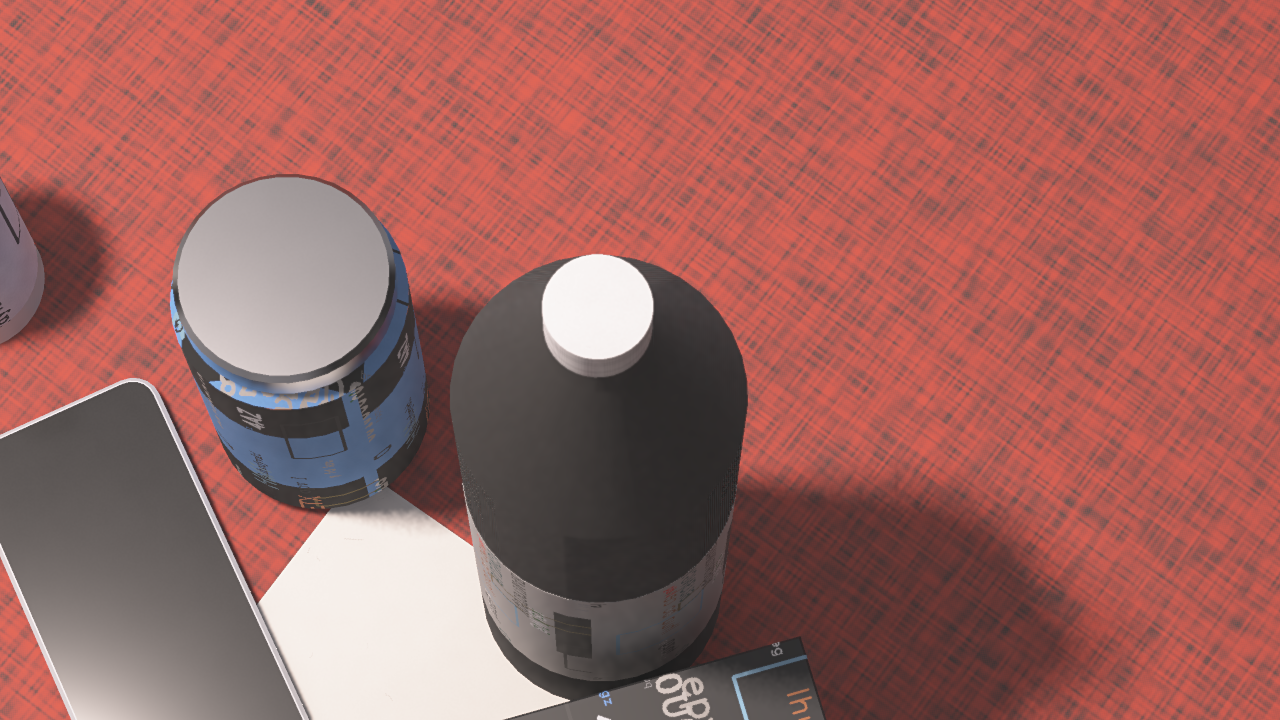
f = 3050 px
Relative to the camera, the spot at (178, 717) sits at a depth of 1.09 meters.
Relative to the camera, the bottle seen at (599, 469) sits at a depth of 0.87 meters.
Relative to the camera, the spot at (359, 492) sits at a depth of 1.11 meters.
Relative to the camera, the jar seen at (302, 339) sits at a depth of 0.99 meters.
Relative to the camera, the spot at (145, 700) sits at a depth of 1.10 meters.
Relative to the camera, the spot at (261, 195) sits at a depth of 1.01 meters.
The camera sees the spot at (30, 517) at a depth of 1.12 meters.
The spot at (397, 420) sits 1.07 meters from the camera.
